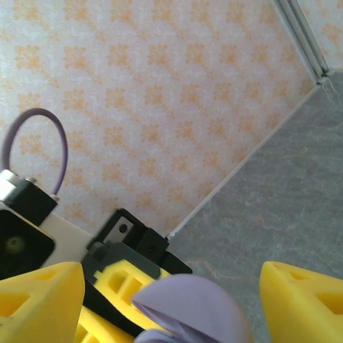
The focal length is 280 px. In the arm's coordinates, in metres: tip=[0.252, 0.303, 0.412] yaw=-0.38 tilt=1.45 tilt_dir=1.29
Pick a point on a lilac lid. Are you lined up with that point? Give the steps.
Lilac lid: pixel (192, 308)
Where the gripper would land if lowered straight down: (172, 275)
Offset right in the picture ~ 0.005 m
Offset up in the picture ~ -0.012 m
Picture right, in the arm's axes = (cos(yaw), sin(yaw)) = (cos(-0.38), sin(-0.38)) = (0.929, -0.371)
Picture up, in the arm's axes = (-sin(yaw), cos(yaw)) = (0.371, 0.929)
Move = offset right * picture right + offset up * picture up = 0.005 * (0.929, -0.371) + (-0.012) * (0.371, 0.929) = (0.000, -0.013) m
New position = tip + move = (0.252, 0.303) + (0.000, -0.013) = (0.252, 0.290) m
Distance to move = sqrt(0.000**2 + (-0.013)**2) = 0.013 m
Lined up (within 0.02 m)? 0.013 < 0.02, so yes
